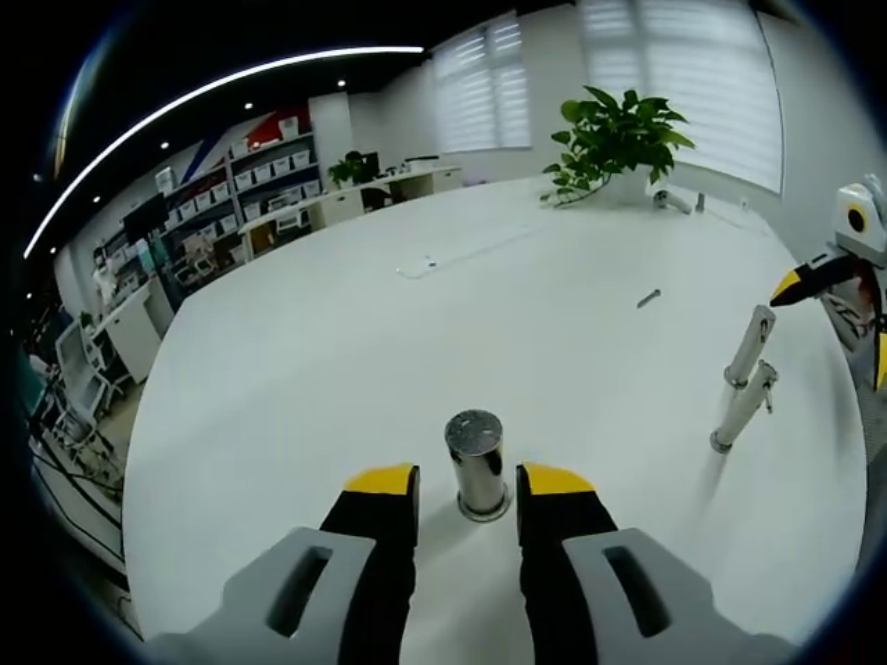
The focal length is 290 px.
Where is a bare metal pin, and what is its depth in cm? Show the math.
Position in the image: (474, 464)
Endpoints: (453, 468), (502, 463)
Apparent size = √((502 - 453)² + (468 - 463)²) = 49 px
Actual size ≈ 1.7 cm
Distance = focal length · actual size / apparent size = 290 · 1.7 / 49 = 10.1 cm
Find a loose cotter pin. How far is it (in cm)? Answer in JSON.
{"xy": [649, 297], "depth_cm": 26.8}
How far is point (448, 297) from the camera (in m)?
0.31
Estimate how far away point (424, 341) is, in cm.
25.0
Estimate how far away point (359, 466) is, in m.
0.15
